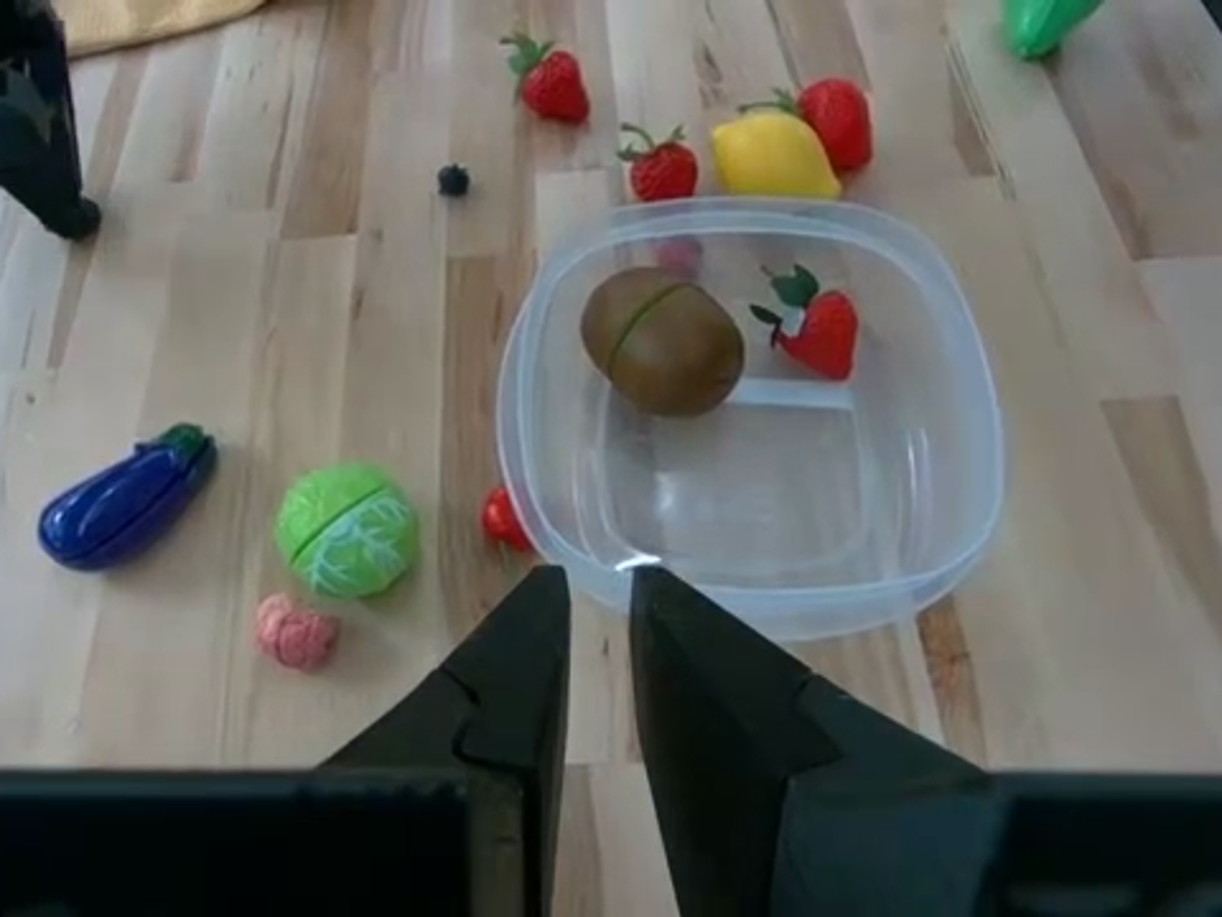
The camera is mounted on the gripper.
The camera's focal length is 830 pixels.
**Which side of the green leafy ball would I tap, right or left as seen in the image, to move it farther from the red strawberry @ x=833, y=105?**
right

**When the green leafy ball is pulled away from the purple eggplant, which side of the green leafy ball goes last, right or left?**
left

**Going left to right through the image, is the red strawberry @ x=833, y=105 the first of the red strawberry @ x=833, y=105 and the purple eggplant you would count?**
no

